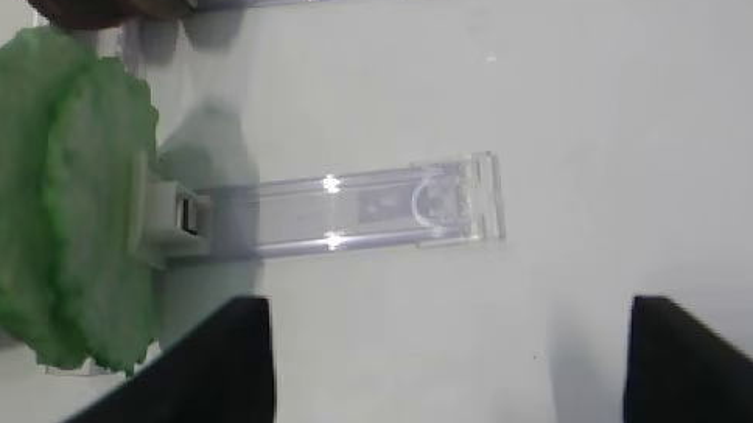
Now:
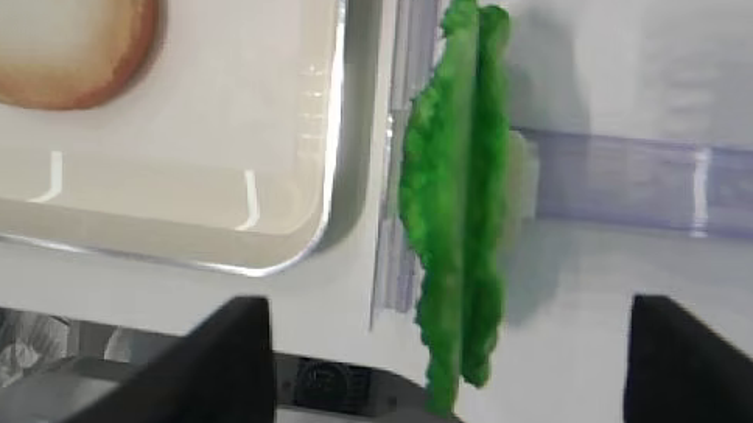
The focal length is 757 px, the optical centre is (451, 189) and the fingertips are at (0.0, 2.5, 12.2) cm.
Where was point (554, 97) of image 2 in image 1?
[228, 163]
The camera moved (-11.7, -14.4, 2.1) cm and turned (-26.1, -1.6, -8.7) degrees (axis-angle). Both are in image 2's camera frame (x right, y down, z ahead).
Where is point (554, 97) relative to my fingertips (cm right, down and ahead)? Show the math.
In image 1: (228, 163)
Lens distortion: small
Corrected for the turn = (228, 163) rotated by (26.1, 1.6, 8.7) degrees = (257, -251)
Disparity in y = -251 - 97 = -348 px
Pixels from centre = -251 - 189 = -440 px
Depth = (focal length × move down - pixels from centre × move ahead) / disparity = (757 × (-14.4) - (-440) × 2.1) / (-348) = (-10900.8 - (-924)) / (-348) = -9976.8 / (-348) = 28.7 cm
Right of the camera = (x - centre x) × depth / focal length = (554 - 451) × 28.7 / 757 = 3.9 cm
Down from the camera = (y - centre y) × depth / focal length = (97 - 189) × 28.7 / 757 = -3.5 cm
From the fingertips = (right, down, depth) - fingertips = (3.9, -3.5, 28.7) - (0.0, 2.5, 12.2) = (3.9, -6.0, 16.5) cm
Between the fingers? no
